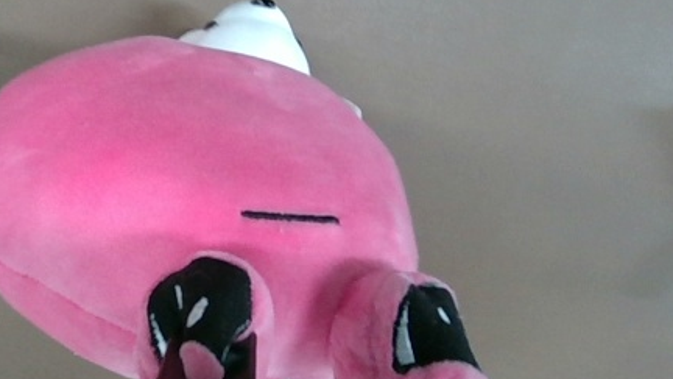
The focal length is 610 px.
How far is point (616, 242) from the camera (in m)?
0.724
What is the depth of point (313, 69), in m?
0.563
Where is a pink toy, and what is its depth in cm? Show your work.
Pixel: (159, 191)
Edge pixels: (64, 343), (404, 195)
Span in pixels = √((404 - 64)² + (343 - 195)²) = 371 px
Real span ≈ 12.6 cm
Depth = focal length × real span / span in pixels = 610 × 12.6 / 371 = 20.7 cm
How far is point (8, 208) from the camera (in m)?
0.199
